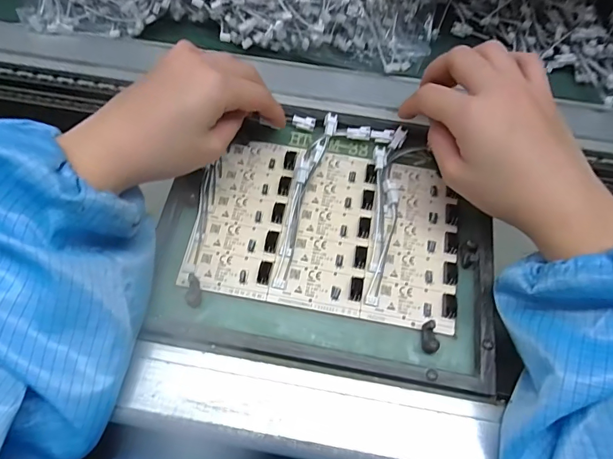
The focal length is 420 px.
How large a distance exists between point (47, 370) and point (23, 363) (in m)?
0.012

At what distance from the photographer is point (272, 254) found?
0.303 m

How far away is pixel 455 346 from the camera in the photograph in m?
0.282

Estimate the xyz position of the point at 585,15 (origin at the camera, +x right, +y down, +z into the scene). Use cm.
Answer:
(26.3, -20.2, 39.4)

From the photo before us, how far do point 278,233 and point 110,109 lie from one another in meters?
0.138

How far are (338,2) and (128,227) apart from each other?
255 millimetres

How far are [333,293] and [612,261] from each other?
0.161 m

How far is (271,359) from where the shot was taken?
273mm

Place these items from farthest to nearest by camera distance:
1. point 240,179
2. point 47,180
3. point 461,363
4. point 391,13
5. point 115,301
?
1. point 391,13
2. point 240,179
3. point 461,363
4. point 115,301
5. point 47,180

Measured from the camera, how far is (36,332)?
8.84 inches

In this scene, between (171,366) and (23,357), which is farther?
(171,366)

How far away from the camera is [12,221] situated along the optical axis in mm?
221

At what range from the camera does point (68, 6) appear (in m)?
0.394

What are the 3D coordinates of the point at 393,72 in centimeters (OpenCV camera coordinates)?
(7.8, -14.2, 37.6)

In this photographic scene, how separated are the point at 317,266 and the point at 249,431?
0.115m

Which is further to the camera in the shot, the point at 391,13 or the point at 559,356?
the point at 391,13

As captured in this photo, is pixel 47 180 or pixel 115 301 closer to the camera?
pixel 47 180

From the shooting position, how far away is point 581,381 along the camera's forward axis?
0.688 feet

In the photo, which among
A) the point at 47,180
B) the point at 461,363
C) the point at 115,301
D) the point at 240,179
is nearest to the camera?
the point at 47,180

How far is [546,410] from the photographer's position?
0.217 m

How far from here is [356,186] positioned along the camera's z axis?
1.080 ft

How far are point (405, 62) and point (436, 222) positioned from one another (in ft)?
0.509

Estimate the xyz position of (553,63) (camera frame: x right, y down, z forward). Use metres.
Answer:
(0.218, -0.147, 0.369)
